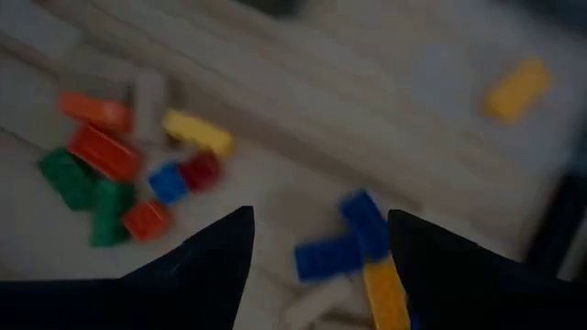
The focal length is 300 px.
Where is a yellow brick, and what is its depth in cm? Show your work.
Location: (523, 87)
Endpoints: (494, 116), (543, 67)
Apparent size = √((543 − 494)² + (116 − 67)²) = 69 px
Physical size ≈ 6.6 cm
Distance = focal length × physical size / apparent size = 300 × 6.6 / 69 = 28.7 cm
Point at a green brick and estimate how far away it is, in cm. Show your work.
Location: (70, 177)
Endpoints: (56, 190), (86, 166)
Apparent size = √((86 − 56)² + (190 − 166)²) = 38 px
Physical size ≈ 3.7 cm
Distance = focal length × physical size / apparent size = 300 × 3.7 / 38 = 29.2 cm
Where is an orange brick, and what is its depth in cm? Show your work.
Location: (103, 113)
Endpoints: (92, 123), (99, 99)
Apparent size = √((99 − 92)² + (123 − 99)²) = 25 px
Physical size ≈ 2.5 cm
Distance = focal length × physical size / apparent size = 300 × 2.5 / 25 = 30.0 cm
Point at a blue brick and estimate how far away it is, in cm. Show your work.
Location: (168, 183)
Endpoints: (160, 168), (176, 200)
Apparent size = √((176 − 160)² + (200 − 168)²) = 36 px
Physical size ≈ 3.5 cm
Distance = focal length × physical size / apparent size = 300 × 3.5 / 36 = 29.2 cm
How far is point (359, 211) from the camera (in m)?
0.293
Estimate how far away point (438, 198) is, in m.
0.313
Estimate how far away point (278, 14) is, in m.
0.320
